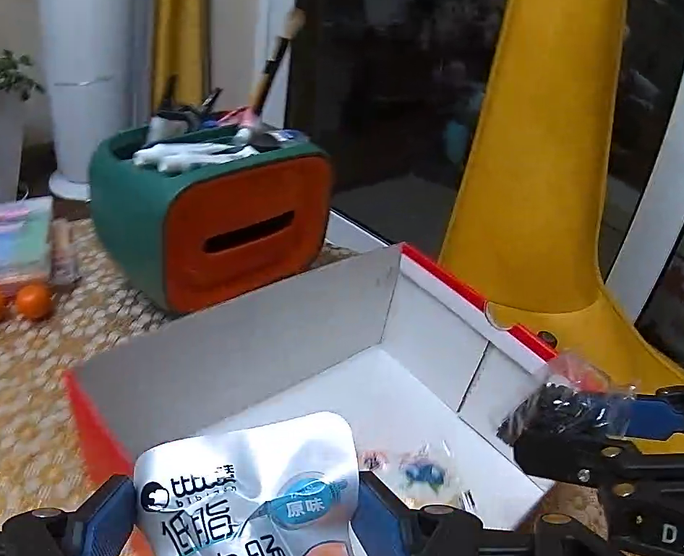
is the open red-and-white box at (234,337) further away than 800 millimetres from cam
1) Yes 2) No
2) No
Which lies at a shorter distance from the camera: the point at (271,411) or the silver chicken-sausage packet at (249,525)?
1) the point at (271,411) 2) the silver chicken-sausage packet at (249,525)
2) the silver chicken-sausage packet at (249,525)
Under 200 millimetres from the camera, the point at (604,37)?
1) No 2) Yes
1) No
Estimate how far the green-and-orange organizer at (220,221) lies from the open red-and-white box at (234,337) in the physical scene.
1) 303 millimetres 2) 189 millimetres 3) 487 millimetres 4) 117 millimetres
4) 117 millimetres
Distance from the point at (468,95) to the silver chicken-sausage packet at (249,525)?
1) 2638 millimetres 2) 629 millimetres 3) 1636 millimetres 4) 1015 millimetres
1) 2638 millimetres
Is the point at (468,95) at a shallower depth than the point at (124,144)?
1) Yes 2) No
2) No
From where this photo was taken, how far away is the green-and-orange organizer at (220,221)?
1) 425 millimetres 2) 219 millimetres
1) 425 millimetres
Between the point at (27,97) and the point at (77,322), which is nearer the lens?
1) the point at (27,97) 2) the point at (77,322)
2) the point at (77,322)
